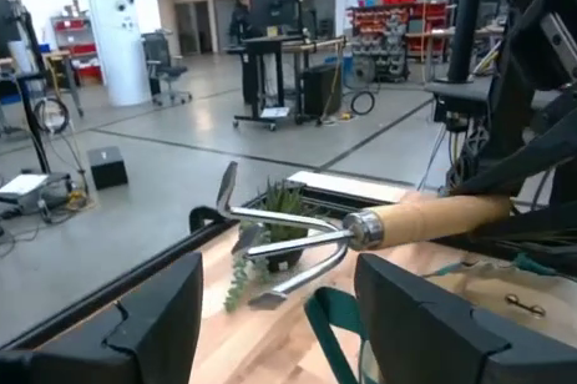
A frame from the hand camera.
For the fingers to line up with the green strap at (x=330, y=307), the hand should shift 2.1 in right.
Counting only the direction the gripper points, the green strap at (x=330, y=307) is ahead of the jaw tips by 6.0 in.
To line up on the bag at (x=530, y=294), the camera view shows the gripper should go down.
As shown by the wrist cam, the gripper reaches the green strap at (x=330, y=307) in aim by moving down.
Taken left-right from the claw, the bag is located 8.6 in right.
